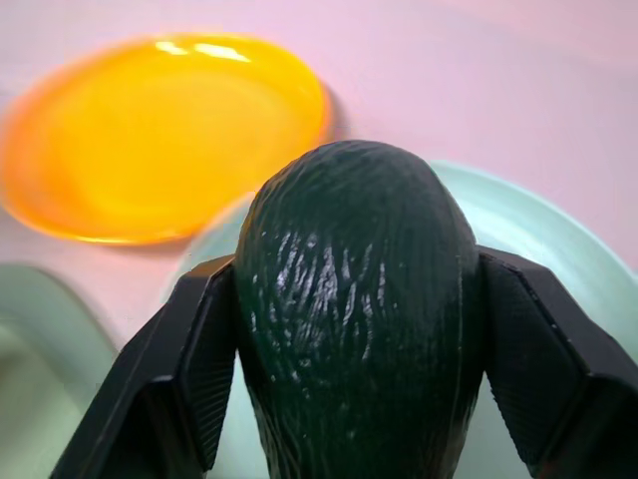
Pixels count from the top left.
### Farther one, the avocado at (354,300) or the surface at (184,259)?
surface at (184,259)

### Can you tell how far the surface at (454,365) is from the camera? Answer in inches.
3

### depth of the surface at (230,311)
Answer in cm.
8

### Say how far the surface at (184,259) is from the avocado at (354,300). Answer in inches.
5

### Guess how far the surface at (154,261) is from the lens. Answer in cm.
19

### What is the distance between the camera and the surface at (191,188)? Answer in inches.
9

